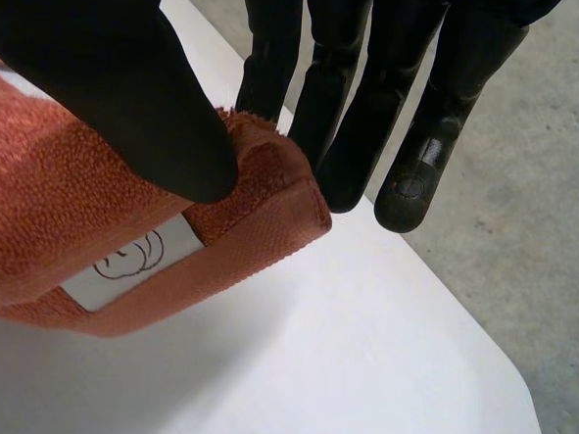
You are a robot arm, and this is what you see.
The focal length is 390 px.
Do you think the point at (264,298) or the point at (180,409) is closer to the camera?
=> The point at (180,409).
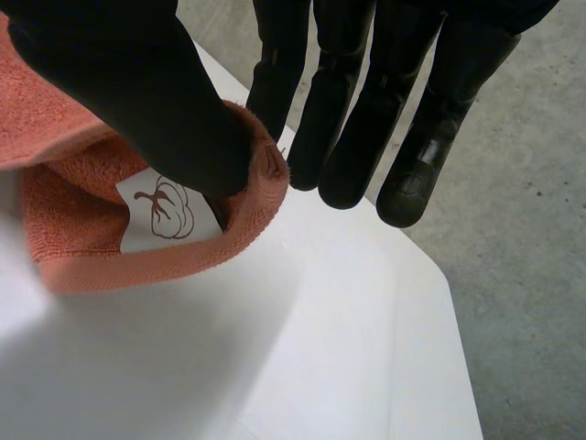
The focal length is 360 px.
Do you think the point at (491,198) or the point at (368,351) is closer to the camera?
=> The point at (368,351).
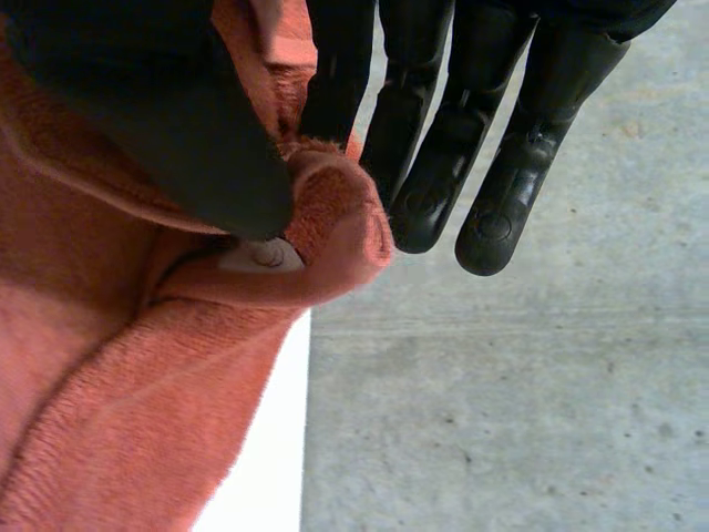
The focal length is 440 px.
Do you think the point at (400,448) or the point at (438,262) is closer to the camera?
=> The point at (400,448).
